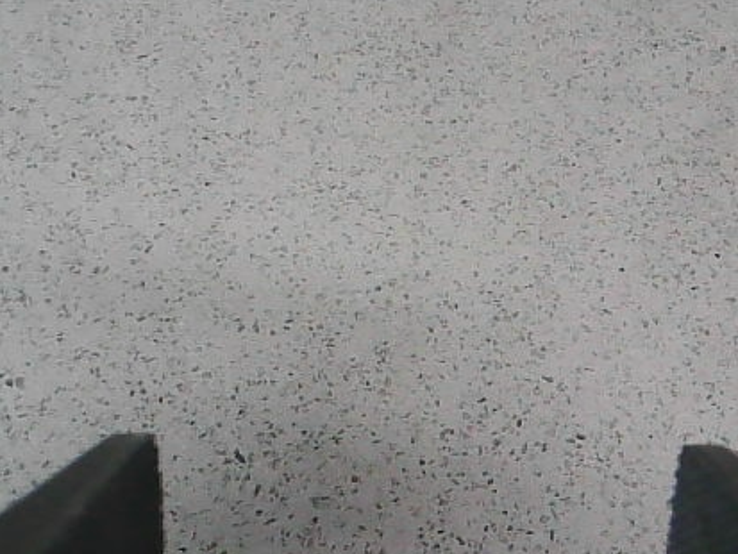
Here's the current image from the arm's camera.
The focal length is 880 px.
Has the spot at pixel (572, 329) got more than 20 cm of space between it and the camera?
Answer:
yes
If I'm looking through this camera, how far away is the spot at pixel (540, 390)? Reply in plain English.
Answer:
It's about 31.3 cm away.
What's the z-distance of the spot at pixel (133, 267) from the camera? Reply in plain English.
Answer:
It's 34.0 cm away.
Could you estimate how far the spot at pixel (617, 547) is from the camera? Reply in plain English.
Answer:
Maybe 28.4 cm.
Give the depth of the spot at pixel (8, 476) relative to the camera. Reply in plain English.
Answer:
The camera is 29.6 cm from the spot at pixel (8, 476).
